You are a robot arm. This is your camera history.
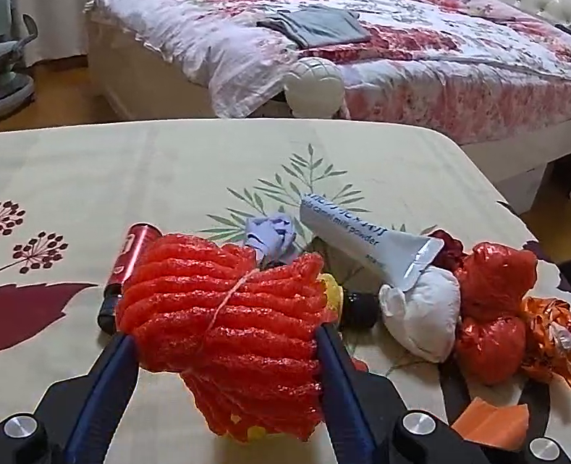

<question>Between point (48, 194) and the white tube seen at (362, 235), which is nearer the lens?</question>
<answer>The white tube seen at (362, 235).</answer>
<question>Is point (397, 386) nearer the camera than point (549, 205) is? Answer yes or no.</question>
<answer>Yes.</answer>
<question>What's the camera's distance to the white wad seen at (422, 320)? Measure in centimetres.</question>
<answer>21.9cm.</answer>
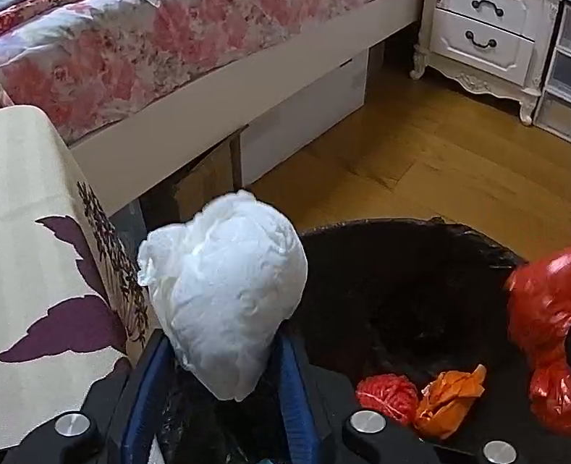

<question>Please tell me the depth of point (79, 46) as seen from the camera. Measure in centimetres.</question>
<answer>53.2cm.</answer>
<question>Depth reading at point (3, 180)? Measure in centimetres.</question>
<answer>21.7cm.</answer>
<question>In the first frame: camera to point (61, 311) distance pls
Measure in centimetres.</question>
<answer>22.8cm.</answer>
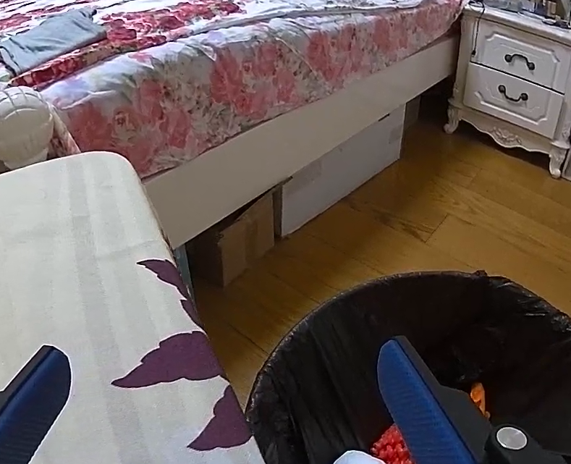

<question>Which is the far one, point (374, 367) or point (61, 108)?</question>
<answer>Point (61, 108).</answer>
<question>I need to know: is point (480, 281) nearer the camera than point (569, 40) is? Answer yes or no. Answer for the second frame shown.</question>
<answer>Yes.</answer>
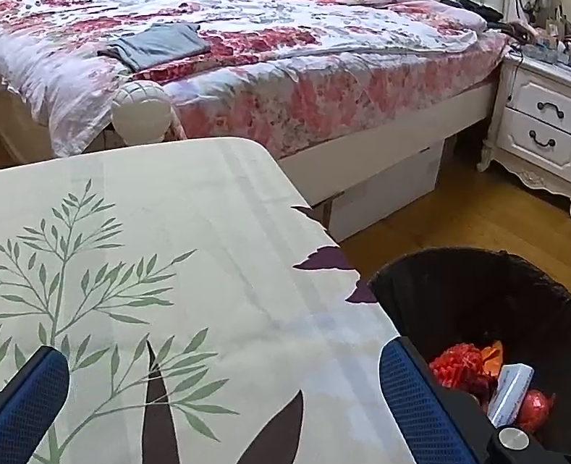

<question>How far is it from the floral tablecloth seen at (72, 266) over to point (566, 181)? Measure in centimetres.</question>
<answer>189.6cm.</answer>
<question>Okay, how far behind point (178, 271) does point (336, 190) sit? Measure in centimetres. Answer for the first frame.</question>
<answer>23.9cm.</answer>
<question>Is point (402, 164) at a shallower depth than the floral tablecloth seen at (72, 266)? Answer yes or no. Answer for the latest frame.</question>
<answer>No.</answer>
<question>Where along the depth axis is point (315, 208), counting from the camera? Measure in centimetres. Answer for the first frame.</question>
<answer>27.7cm.</answer>
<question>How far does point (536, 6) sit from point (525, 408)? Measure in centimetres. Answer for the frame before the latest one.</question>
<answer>175.2cm.</answer>
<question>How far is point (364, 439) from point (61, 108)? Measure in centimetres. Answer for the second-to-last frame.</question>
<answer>52.5cm.</answer>
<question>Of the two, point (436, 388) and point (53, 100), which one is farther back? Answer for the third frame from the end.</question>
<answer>Point (53, 100).</answer>
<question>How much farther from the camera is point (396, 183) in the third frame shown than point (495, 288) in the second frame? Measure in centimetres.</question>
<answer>117.2cm.</answer>
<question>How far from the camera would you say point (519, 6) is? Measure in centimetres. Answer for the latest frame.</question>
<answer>171.6cm.</answer>
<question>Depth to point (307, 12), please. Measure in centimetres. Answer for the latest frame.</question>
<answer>128.8cm.</answer>
